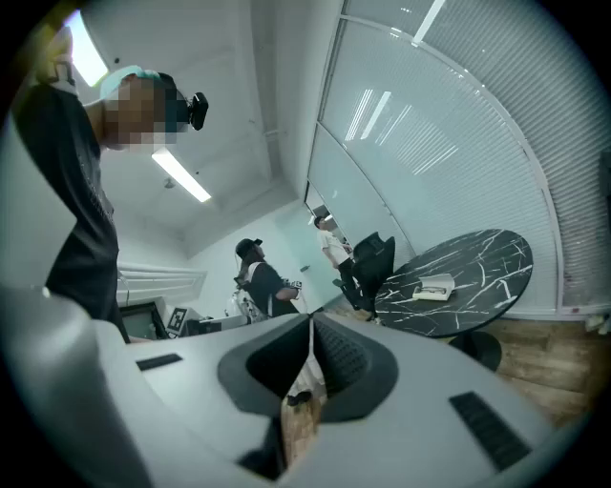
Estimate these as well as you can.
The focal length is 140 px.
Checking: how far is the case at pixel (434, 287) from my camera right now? 46 centimetres
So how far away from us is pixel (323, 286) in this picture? 297 centimetres
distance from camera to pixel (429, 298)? 45 centimetres
